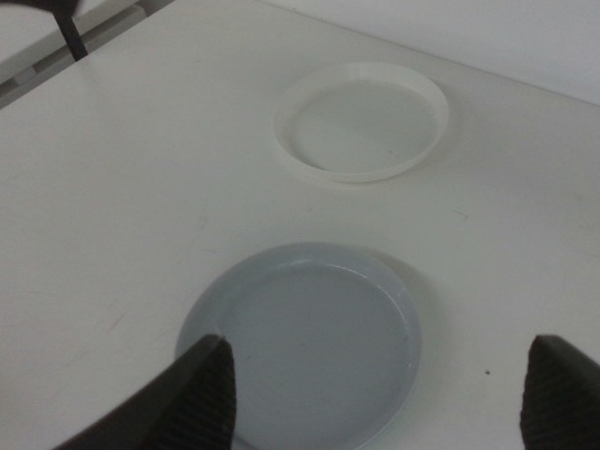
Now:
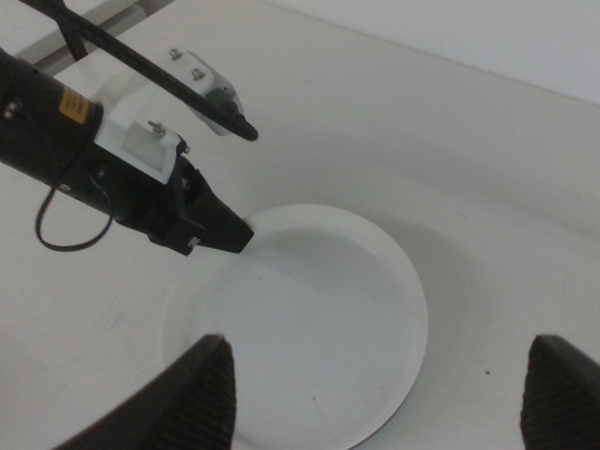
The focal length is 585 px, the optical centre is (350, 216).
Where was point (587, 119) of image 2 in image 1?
[587, 121]
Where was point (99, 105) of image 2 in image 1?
moved
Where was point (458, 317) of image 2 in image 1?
[458, 317]
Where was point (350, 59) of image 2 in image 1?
[351, 59]
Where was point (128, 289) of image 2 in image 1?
[130, 289]
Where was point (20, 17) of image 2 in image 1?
[21, 17]
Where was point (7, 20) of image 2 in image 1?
[8, 19]
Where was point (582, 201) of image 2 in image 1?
[582, 203]
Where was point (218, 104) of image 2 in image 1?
moved
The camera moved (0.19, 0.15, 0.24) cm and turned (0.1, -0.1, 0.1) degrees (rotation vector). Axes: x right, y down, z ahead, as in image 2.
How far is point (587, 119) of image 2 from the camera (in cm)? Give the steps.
In image 1: (587, 121)
Lens distortion: small
Corrected for the turn = (587, 121) rotated by (-0.1, 0.1, -0.1) degrees = (588, 122)
Shift in y = 122 - 119 = 3 px, too small to triangulate
Depth by eye ≈ 58.1 cm
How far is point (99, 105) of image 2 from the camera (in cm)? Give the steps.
In image 1: it moved, so can't triangulate
Depth by eye ≈ 35.9 cm
